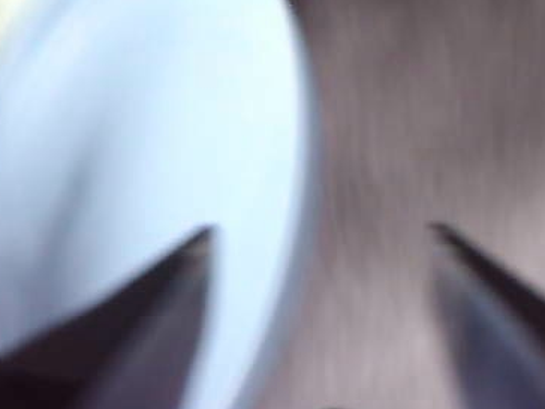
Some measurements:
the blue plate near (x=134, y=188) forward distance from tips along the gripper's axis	9.3 centimetres.
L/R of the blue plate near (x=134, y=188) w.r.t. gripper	Left.
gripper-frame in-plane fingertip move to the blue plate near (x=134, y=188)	Left 6.6 centimetres; down 3.7 centimetres.
